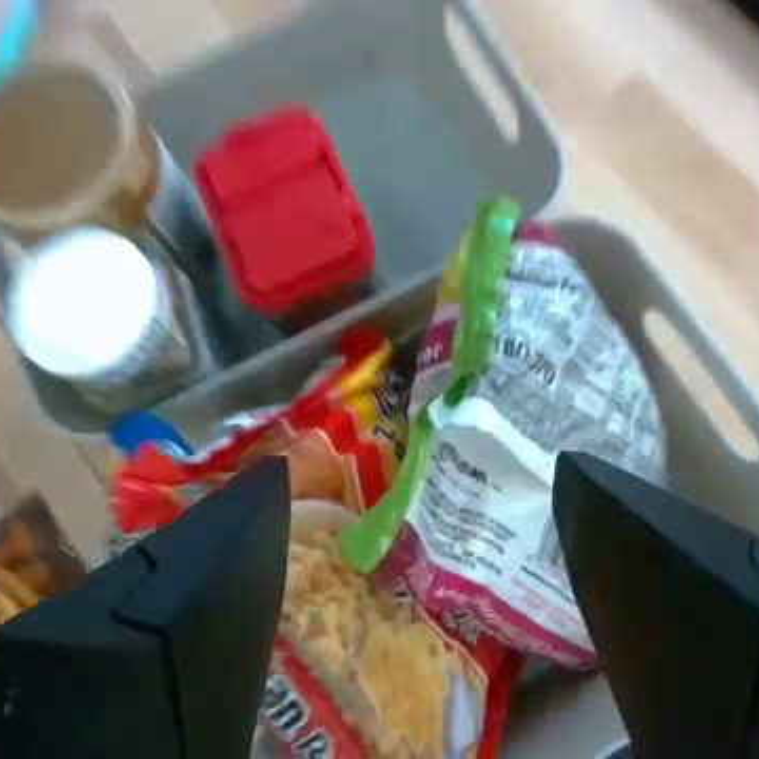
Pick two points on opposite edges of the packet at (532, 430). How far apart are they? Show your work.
Physical size ≈ 10.0 cm
Endpoints: (464, 612), (589, 283)
Size in the image = √((589 - 464)² + (612 - 283)²) = 352 px
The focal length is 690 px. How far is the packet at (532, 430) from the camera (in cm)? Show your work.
Distance from the camera = focal length × physical size / size in the image = 690 × 10.0 / 352 = 19.6 cm
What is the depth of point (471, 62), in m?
0.259
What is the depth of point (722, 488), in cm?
23.8
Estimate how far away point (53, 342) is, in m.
0.194
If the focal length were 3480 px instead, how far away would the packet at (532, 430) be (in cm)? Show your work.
Distance from the camera = focal length × physical size / size in the image = 3480 × 10.0 / 352 = 98.9 cm
